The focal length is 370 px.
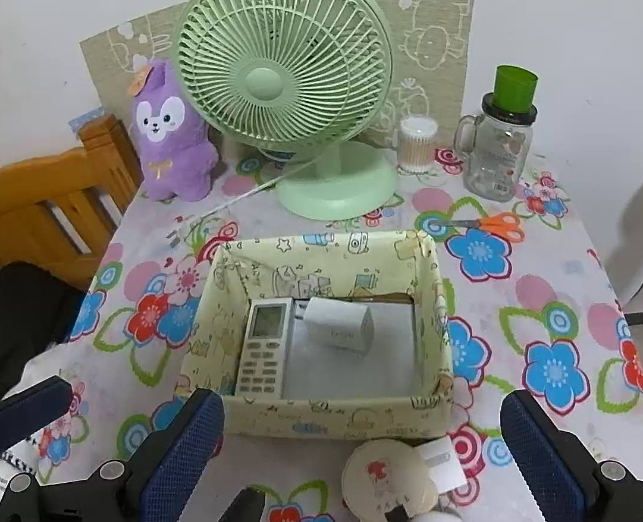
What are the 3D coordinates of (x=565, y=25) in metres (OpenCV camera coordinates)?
(0.348, -0.370, 0.374)

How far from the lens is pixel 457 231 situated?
44.5 centimetres

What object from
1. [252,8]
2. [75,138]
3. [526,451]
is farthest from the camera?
[75,138]

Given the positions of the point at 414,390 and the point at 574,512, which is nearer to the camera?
the point at 574,512

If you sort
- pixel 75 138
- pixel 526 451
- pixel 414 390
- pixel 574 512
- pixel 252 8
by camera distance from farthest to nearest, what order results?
pixel 75 138, pixel 414 390, pixel 252 8, pixel 526 451, pixel 574 512

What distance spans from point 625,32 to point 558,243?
39.7cm

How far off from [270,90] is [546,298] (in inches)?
14.45

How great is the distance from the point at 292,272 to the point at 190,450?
0.866 ft

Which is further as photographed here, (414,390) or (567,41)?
(567,41)

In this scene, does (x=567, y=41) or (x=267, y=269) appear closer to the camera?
(x=267, y=269)

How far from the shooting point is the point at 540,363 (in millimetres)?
314

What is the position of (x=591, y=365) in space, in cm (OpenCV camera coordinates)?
(28.6, 10.7, 30.1)

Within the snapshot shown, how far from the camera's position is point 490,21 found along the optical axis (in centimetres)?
40.3

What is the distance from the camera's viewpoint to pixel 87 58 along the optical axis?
1.477 ft

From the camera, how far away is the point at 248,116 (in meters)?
0.34

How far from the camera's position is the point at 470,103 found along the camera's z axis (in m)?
0.51

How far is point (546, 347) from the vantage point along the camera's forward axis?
12.80 inches

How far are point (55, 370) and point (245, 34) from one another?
0.65 m

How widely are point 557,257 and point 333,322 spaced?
307 mm

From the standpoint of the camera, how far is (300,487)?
274 mm

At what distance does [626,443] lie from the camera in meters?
0.24

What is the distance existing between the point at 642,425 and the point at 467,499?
21.5cm

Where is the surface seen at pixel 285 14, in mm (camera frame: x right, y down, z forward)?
(-34, -199, 246)
